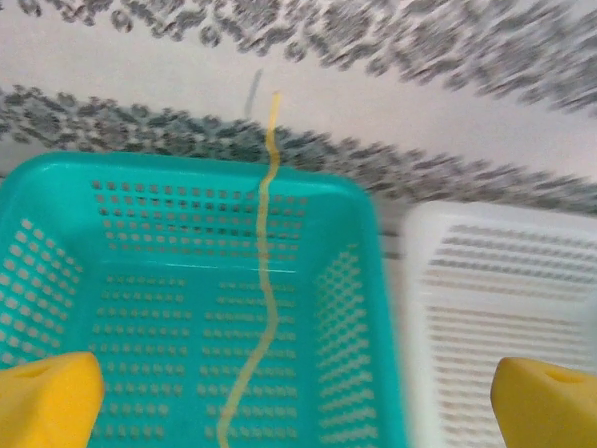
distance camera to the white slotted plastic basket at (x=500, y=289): 37.3 centimetres.
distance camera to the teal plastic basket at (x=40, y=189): 27.5 centimetres.
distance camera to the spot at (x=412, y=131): 33.0 centimetres.
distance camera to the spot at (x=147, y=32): 27.1 centimetres.
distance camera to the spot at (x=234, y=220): 32.5 centimetres.
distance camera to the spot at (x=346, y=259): 30.7 centimetres.
